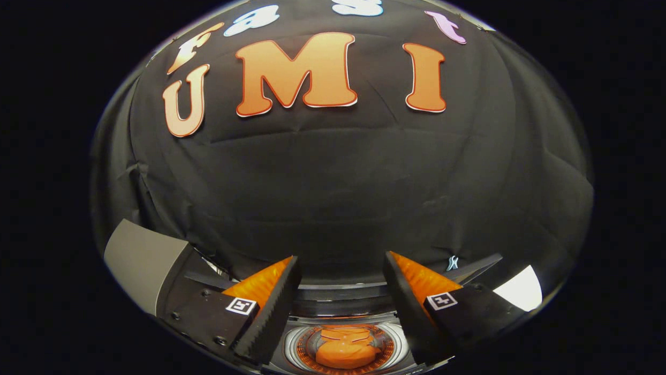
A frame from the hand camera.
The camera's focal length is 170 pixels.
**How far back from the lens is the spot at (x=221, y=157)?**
532 mm

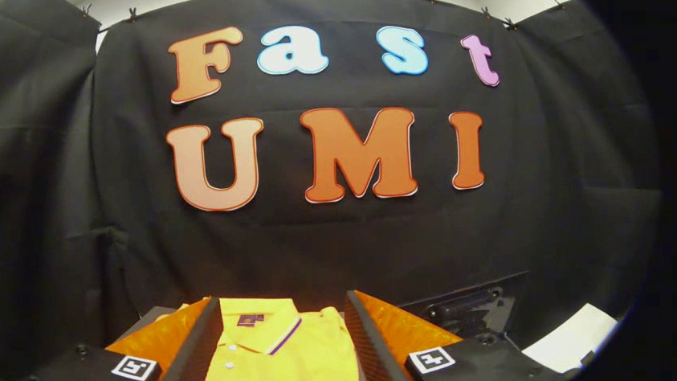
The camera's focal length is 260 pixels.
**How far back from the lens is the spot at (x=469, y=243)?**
920 mm

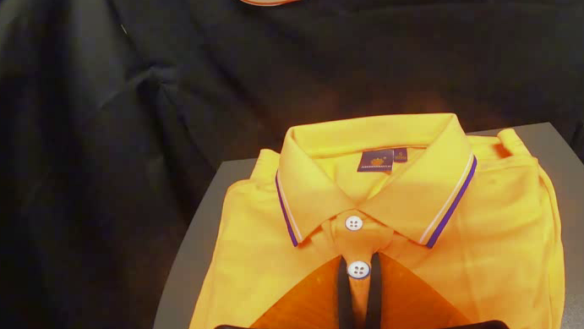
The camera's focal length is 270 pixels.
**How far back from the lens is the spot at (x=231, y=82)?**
709 mm

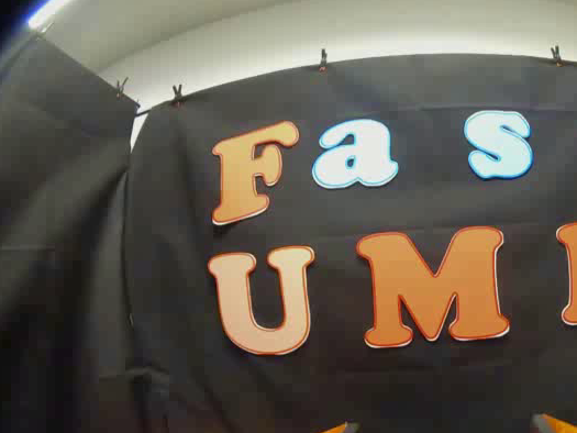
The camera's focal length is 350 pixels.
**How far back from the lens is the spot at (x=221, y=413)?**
926 mm

